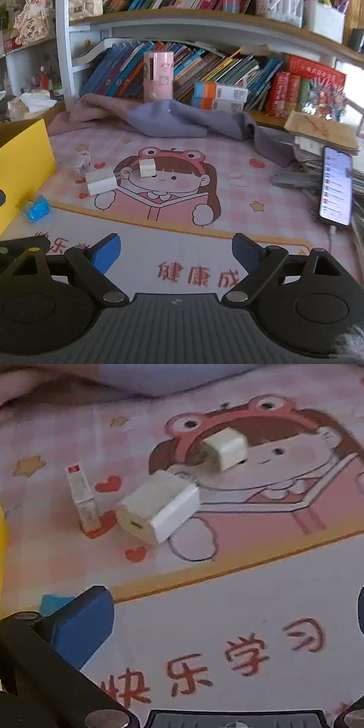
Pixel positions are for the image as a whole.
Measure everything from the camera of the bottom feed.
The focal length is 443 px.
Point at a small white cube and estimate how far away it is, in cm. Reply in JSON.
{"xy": [226, 447], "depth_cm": 37.2}
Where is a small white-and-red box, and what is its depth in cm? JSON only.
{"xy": [80, 496], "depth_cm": 31.9}
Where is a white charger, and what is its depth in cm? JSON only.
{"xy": [157, 514], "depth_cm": 30.6}
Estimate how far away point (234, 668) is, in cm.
23.9
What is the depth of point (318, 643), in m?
0.250
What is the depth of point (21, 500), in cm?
36.4
